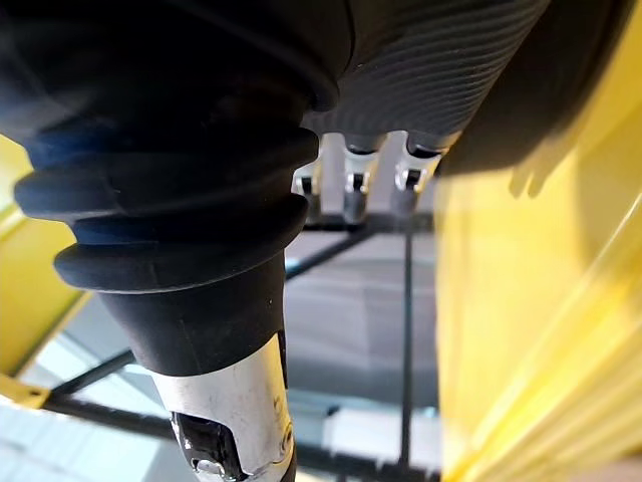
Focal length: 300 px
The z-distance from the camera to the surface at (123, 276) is 6 centimeters.
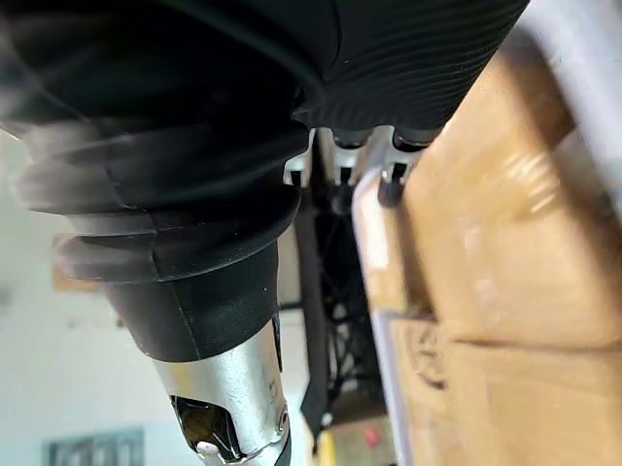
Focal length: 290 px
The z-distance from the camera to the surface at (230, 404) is 9 centimeters.
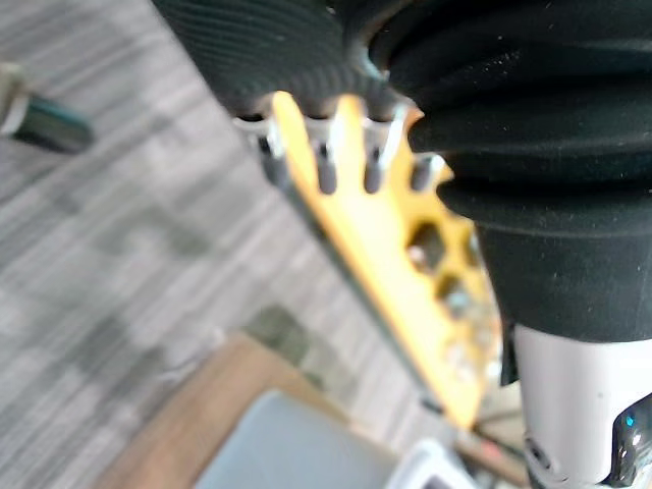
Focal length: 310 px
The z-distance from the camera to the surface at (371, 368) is 104 centimeters.
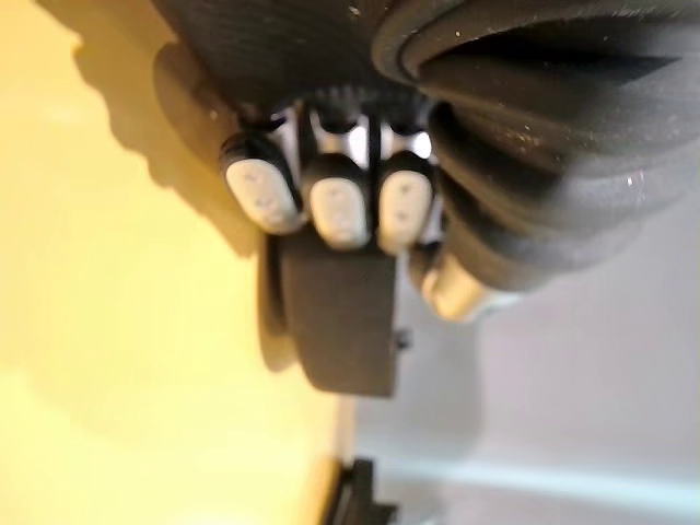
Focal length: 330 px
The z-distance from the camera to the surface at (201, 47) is 7 centimeters.
